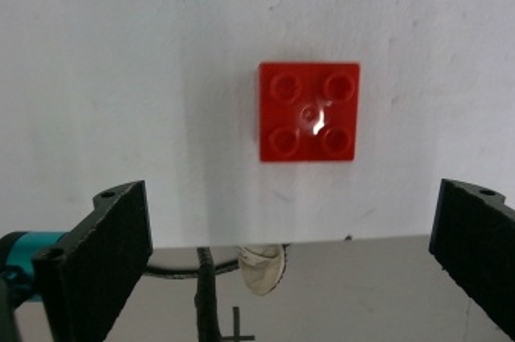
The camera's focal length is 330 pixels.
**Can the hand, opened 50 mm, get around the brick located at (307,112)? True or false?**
true

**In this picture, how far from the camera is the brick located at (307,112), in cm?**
11 cm

